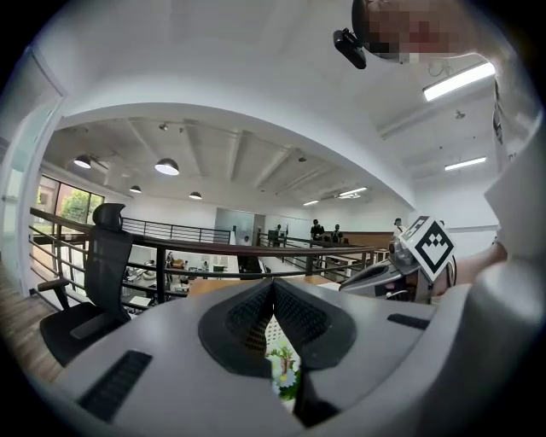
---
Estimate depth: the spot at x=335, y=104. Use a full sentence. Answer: Looking through the camera, the spot at x=335, y=104 is about 1.72 metres away.
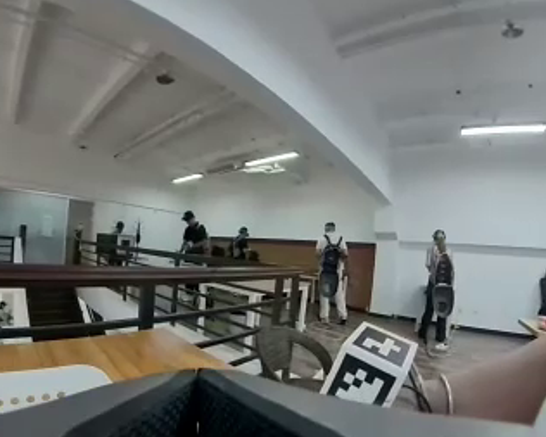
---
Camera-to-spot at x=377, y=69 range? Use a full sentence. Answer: Seen from the camera, the spot at x=377, y=69 lies at a depth of 3.42 metres.
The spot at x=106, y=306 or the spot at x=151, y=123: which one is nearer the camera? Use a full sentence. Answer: Between the spot at x=106, y=306 and the spot at x=151, y=123, the one more in the foreground is the spot at x=106, y=306.
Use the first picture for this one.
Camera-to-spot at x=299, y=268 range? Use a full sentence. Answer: The spot at x=299, y=268 appears at a camera distance of 3.69 metres.
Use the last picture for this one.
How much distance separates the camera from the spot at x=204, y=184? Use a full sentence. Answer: From where the picture was taken, the spot at x=204, y=184 is about 6.78 metres away.
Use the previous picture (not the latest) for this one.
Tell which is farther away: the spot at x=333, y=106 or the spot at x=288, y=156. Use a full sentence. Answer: Comparing how far the spot at x=333, y=106 and the spot at x=288, y=156 are from the camera, the farther is the spot at x=288, y=156.
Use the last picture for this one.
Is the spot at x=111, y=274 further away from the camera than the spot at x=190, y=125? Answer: No.
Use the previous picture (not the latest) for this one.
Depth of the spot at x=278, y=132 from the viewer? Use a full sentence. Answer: The camera depth at the spot at x=278, y=132 is 1.25 metres.
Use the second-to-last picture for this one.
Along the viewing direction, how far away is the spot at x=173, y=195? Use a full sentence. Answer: The spot at x=173, y=195 lies at roughly 5.44 metres from the camera.
